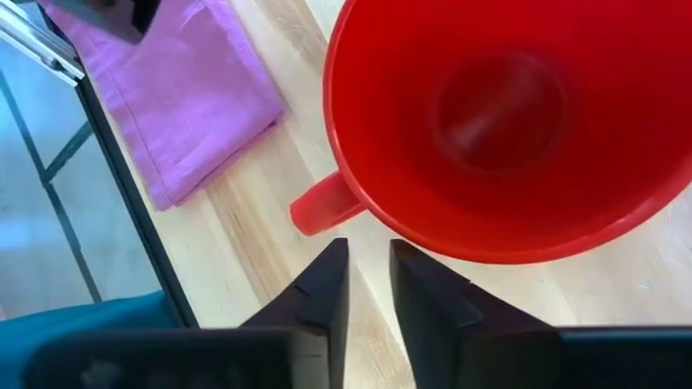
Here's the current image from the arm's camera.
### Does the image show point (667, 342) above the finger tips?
no

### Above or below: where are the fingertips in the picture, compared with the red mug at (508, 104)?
below

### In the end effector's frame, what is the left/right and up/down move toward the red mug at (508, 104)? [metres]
right 0.059, up 0.040

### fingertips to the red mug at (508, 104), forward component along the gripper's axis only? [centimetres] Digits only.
6.0

